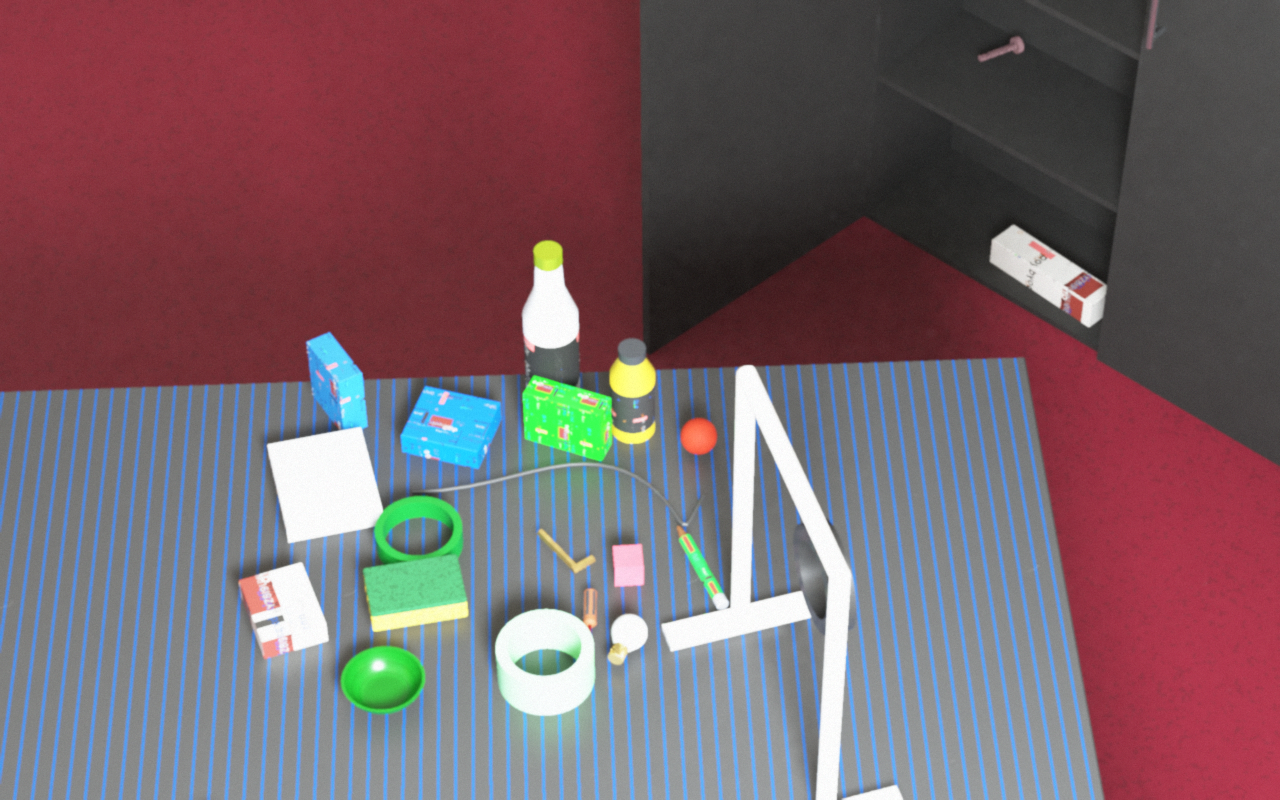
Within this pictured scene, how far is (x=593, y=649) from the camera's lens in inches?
122.33

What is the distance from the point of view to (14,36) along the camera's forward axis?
4851mm

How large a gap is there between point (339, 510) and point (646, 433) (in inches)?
13.82

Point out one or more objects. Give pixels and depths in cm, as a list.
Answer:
- bottle [551, 322]: 329.0 cm
- marker [702, 569]: 322.5 cm

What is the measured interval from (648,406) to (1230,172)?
3.295 feet

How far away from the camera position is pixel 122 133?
4687 mm

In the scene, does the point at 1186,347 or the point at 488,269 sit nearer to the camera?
the point at 1186,347

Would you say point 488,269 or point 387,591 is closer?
point 387,591

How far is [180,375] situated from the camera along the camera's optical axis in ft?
14.191

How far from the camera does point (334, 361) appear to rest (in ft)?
10.962

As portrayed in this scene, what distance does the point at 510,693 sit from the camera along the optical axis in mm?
3107

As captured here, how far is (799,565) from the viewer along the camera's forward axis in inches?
113.45

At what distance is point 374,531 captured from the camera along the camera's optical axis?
3.283m

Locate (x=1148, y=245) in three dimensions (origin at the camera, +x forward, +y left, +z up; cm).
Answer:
(412.2, -68.5, 20.8)

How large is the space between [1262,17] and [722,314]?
0.983 m

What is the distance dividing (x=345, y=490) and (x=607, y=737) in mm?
427

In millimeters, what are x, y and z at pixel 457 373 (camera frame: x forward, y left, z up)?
(4325, 258, 37)

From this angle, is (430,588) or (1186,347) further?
(1186,347)
